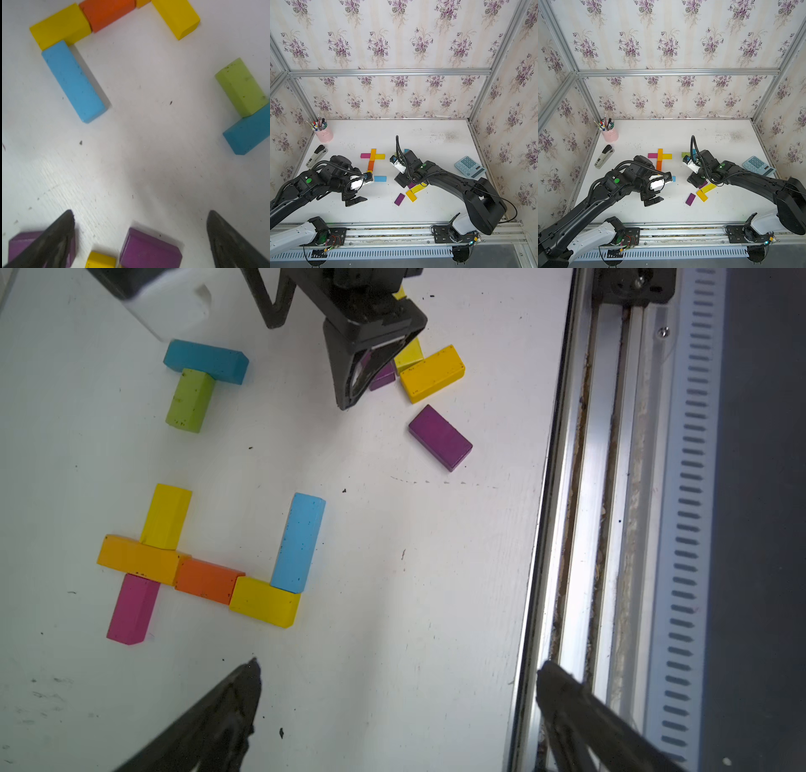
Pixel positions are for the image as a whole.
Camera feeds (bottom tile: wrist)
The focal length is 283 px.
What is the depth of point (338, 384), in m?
0.201
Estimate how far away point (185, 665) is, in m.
0.279
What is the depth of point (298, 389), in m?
0.308
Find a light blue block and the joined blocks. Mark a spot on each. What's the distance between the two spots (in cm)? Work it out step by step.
Light blue block: pixel (298, 543), depth ≈ 26.9 cm
Joined blocks: pixel (208, 580), depth ≈ 27.4 cm
Difference across the image ≈ 9.5 cm
Depth difference = 27.4 - 26.9 = 0.5 cm
Distance = √(difference across the image² + depth difference²) = √(9.5² + 0.5²) = 9.5 cm
